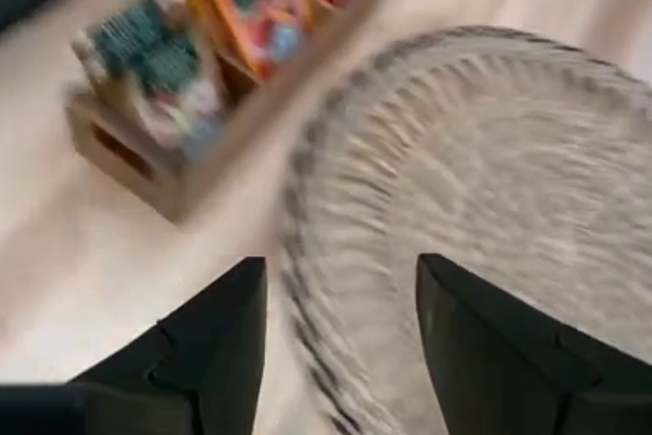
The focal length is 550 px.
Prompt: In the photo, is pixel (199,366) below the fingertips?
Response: Yes

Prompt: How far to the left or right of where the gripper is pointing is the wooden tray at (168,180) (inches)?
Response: 3.0 left

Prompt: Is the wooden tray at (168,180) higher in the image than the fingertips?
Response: Yes

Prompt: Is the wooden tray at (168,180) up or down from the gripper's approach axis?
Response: down

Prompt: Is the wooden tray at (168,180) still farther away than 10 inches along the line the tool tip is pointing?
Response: No

